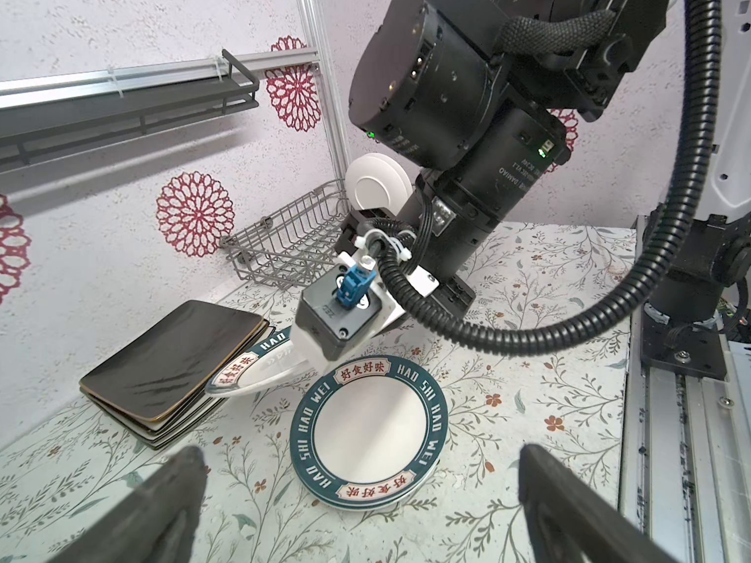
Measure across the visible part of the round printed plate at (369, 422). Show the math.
Actual span ≈ 17.7 cm
Edges: (291, 457), (446, 407)
Span in the image = √((446 - 291)² + (457 - 407)²) = 163 px
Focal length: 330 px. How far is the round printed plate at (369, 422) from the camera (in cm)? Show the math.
Distance from the camera = focal length · actual span / span in the image = 330 · 17.7 / 163 = 35.8 cm
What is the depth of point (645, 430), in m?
0.34
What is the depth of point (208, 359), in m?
0.48
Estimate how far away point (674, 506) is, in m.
0.28
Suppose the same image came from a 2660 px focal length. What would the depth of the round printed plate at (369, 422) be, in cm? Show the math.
Distance from the camera = focal length · actual span / span in the image = 2660 · 17.7 / 163 = 288.8 cm
